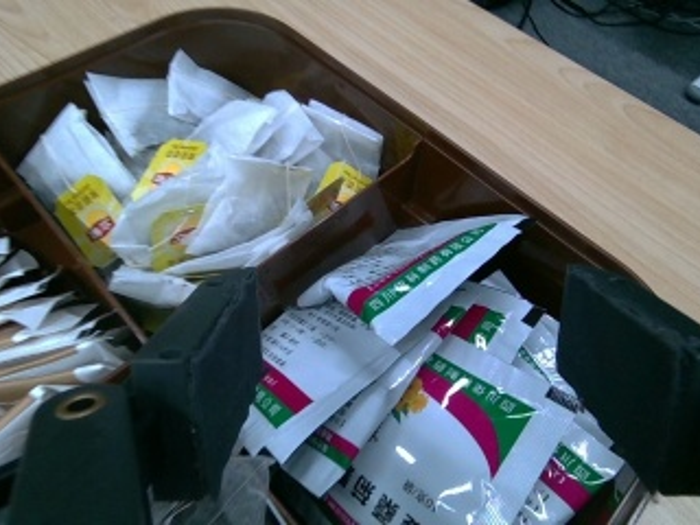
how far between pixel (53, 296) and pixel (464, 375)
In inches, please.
Around 5.9 in
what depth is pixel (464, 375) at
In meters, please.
Around 0.151 m
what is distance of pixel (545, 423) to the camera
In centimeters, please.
Around 13.5 cm
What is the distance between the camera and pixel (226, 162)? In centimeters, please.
Around 18.0 cm
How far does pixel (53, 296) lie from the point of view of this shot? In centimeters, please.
Around 17.9 cm
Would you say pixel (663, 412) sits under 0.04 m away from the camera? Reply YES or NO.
NO
